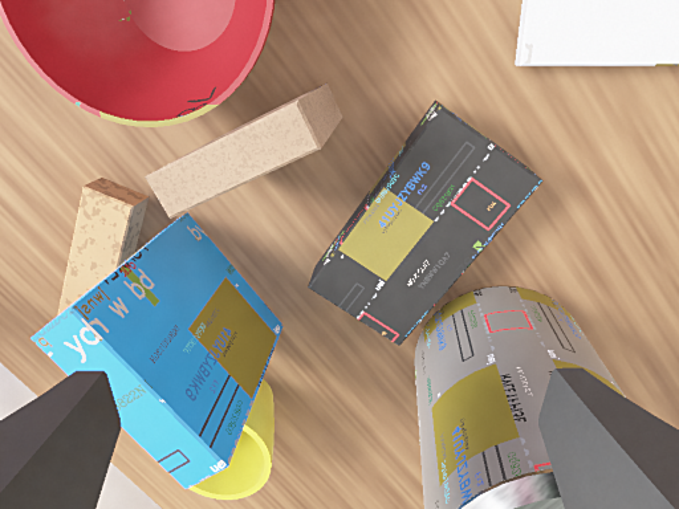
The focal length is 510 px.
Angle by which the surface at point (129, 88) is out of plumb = 28 degrees
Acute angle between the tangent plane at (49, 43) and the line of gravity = 19 degrees
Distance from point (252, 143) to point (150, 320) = 0.068m
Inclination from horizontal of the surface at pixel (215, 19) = 0 degrees
